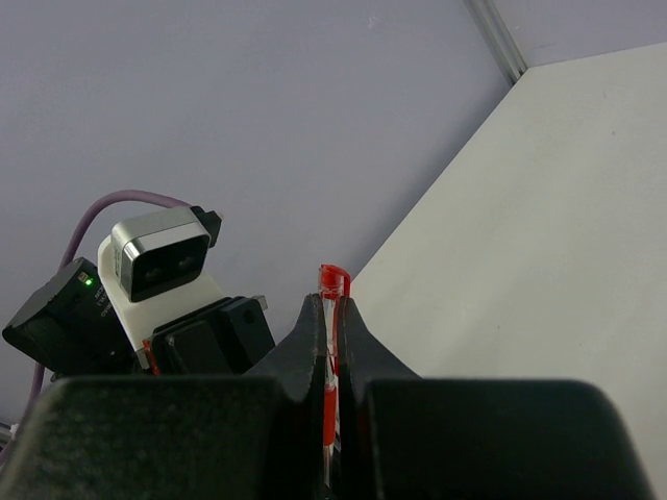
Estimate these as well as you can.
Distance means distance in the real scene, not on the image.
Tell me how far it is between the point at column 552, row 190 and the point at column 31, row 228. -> approx. 27.7 in
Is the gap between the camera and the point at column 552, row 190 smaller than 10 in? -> no
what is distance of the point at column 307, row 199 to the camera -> approx. 27.3 in
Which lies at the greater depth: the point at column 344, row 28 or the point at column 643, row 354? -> the point at column 344, row 28
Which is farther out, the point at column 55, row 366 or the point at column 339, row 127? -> the point at column 339, row 127
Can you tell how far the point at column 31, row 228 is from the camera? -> approx. 21.2 in
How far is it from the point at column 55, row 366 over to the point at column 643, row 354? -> approx. 18.2 in
